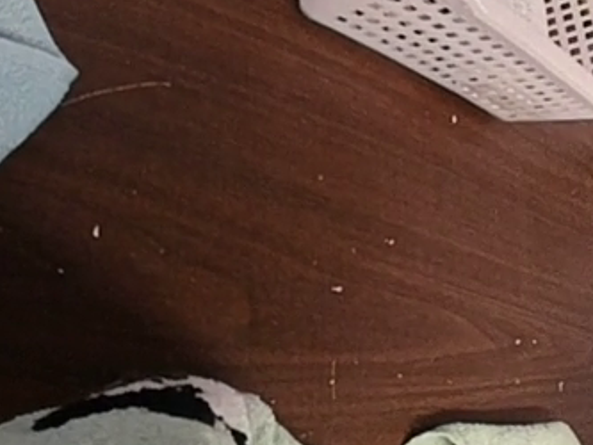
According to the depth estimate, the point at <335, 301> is 11.4 inches from the camera.
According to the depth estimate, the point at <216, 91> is 10.8 inches from the camera.
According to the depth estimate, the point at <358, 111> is 12.9 inches from the camera.
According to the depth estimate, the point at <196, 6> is 10.9 inches from the camera.
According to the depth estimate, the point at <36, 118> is 7.8 inches from the camera.
